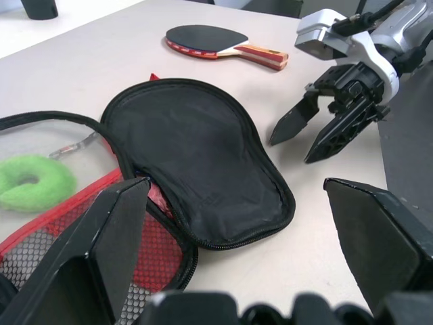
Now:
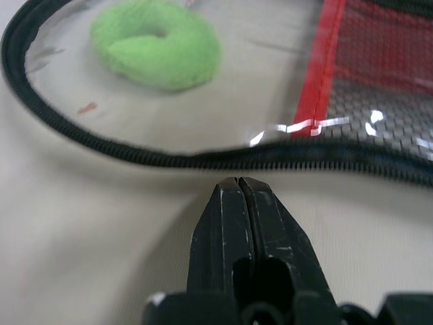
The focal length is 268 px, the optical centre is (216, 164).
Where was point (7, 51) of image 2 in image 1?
out of view
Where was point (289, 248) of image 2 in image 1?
on the gripper
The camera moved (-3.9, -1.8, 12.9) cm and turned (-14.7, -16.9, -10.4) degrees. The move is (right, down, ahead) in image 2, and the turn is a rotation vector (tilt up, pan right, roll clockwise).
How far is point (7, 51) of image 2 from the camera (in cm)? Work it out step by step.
Match in image 1: out of view, so can't triangulate
Estimated depth ≈ 12.0 cm
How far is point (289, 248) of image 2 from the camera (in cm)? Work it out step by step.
Match in image 1: it moves with the camera, so can't triangulate
Estimated depth ≈ 6.1 cm
